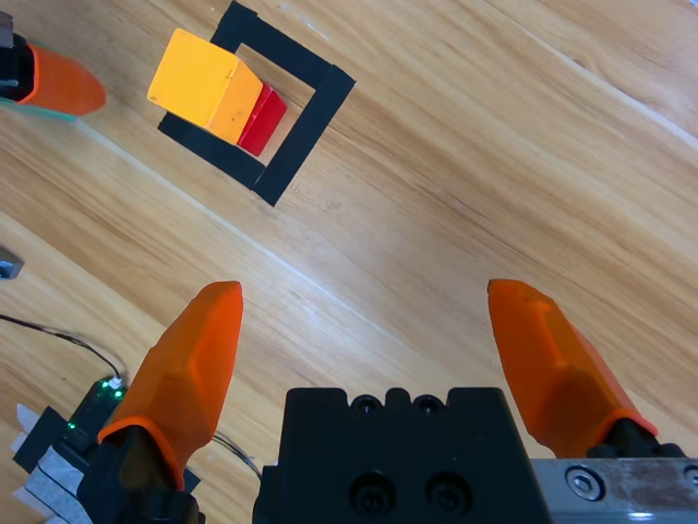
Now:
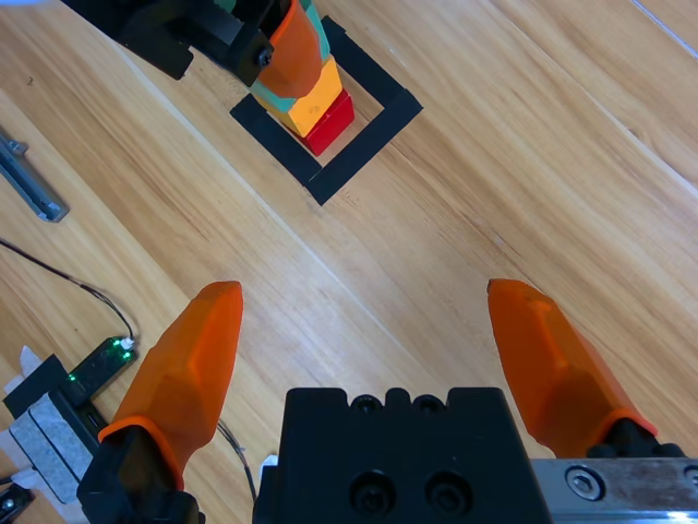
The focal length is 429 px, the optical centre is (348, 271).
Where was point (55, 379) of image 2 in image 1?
[55, 430]
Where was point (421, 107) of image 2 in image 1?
[353, 81]
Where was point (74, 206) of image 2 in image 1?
[27, 258]
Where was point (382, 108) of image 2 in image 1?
[313, 91]
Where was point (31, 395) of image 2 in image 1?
[37, 450]
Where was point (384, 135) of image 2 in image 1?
[321, 120]
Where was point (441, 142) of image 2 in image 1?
[381, 114]
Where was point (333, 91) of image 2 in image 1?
[252, 90]
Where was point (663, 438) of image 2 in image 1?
[652, 366]
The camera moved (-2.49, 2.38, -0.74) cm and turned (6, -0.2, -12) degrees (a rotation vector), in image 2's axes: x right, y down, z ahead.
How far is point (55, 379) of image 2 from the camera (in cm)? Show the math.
Match in image 1: (55, 430)
Lens distortion: small
Without the rotation = (55, 430) rotated by (-6, 0.2, 12) degrees = (14, 414)
Disparity in x = 14 - 55 = -41 px
Pixels from centre = 14 - 348 = -334 px
Depth = (focal length * move right - pixels from centre * move ahead) / disparity = (429 * (-2.49) - (-334) * (-0.74)) / (-41) = (-1068.21 - 247.16) / (-41) = -1315.37 / (-41) = 32.1 cm
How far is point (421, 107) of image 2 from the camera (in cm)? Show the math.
Match in image 1: (353, 81)
Lens distortion: small
Without the rotation = (353, 81) rotated by (-6, 0.2, 12) degrees = (388, 137)
Disparity in x = 388 - 421 = -33 px
Pixels from centre = 388 - 348 = 40 px
Depth = (focal length * move right - pixels from centre * move ahead) / disparity = (429 * (-2.49) - 40 * (-0.74)) / (-33) = (-1068.21 - (-29.6)) / (-33) = -1038.61 / (-33) = 31.5 cm
